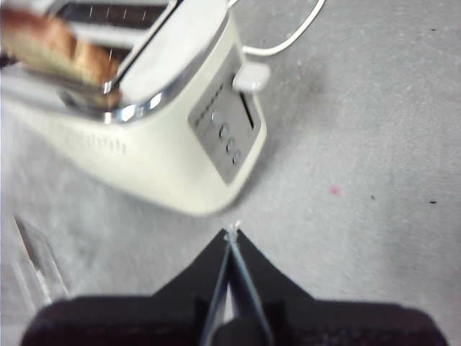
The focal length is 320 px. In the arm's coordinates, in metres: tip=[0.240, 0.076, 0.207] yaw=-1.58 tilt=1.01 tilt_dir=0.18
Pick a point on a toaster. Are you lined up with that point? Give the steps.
Toaster: pixel (180, 142)
Going straight down, the gripper lands at: (297, 325)
Offset right in the image ≈ -0.061 m
Offset up in the image ≈ 0.109 m
Image right, in the arm's axes = (cos(yaw), sin(yaw)) = (cos(-1.58), sin(-1.58)) = (-0.009, -1.000)
Image up, in the arm's axes = (-sin(yaw), cos(yaw)) = (1.000, -0.009)
Move = offset right × image right + offset up × image up = -0.061 × (-0.009, -1.000) + 0.109 × (1.000, -0.009) = (0.110, 0.060) m
New position = tip + move = (0.240, 0.076) + (0.110, 0.060) = (0.350, 0.136) m
Distance to move = √(0.110² + 0.060²) = 0.125 m
Lined up (within 0.02 m)? 0.125 ≥ 0.02, so no
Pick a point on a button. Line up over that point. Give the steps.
Button: pixel (225, 129)
Going straight down, the gripper lands at: (297, 325)
Offset right in the image ≈ -0.035 m
Offset up in the image ≈ 0.143 m
Image right, in the arm's axes = (cos(yaw), sin(yaw)) = (cos(-1.58), sin(-1.58)) = (-0.009, -1.000)
Image up, in the arm's axes = (-sin(yaw), cos(yaw)) = (1.000, -0.009)
Move = offset right × image right + offset up × image up = -0.035 × (-0.009, -1.000) + 0.143 × (1.000, -0.009) = (0.143, 0.034) m
New position = tip + move = (0.240, 0.076) + (0.143, 0.034) = (0.383, 0.110) m
Distance to move = √(0.143² + 0.034²) = 0.147 m
Lined up to begin with (within 0.02 m)? 0.147 ≥ 0.02, so no
